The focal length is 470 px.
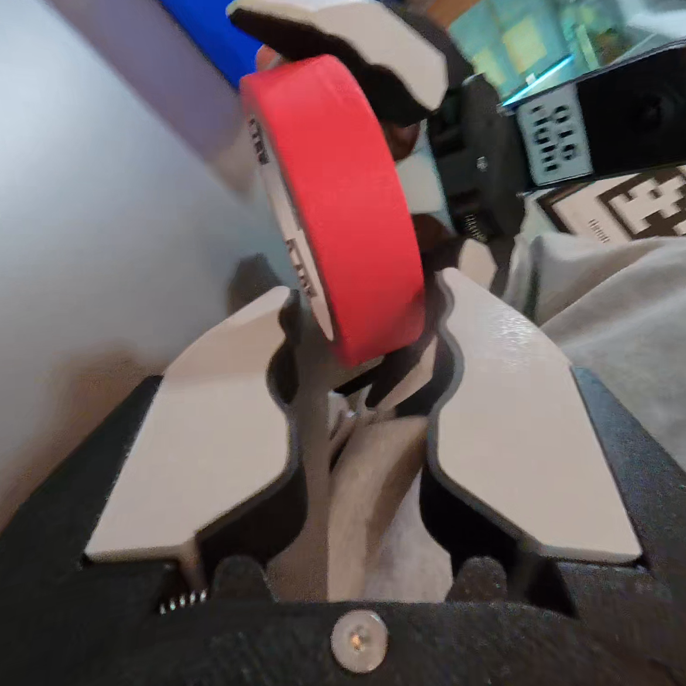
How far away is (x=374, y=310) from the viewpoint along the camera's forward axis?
0.12 meters

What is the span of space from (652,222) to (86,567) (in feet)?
3.02

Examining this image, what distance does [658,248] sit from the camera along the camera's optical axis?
0.33 metres

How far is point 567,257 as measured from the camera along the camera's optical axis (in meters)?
0.37

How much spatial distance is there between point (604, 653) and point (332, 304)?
3.45 inches

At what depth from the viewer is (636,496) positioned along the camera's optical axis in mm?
68

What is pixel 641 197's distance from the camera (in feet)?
2.53

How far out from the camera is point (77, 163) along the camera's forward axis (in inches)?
7.25

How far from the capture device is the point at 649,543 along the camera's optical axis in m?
0.06

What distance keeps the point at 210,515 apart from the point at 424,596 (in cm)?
19.9

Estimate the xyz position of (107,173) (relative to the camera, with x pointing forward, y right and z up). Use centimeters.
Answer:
(19.6, -9.5, 7.1)

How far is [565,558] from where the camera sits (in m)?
0.06

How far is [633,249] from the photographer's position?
0.34m

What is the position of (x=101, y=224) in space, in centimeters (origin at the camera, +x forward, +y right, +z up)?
(17.9, -8.9, 4.6)

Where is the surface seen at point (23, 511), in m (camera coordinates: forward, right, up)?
(0.071, -0.045, -0.023)
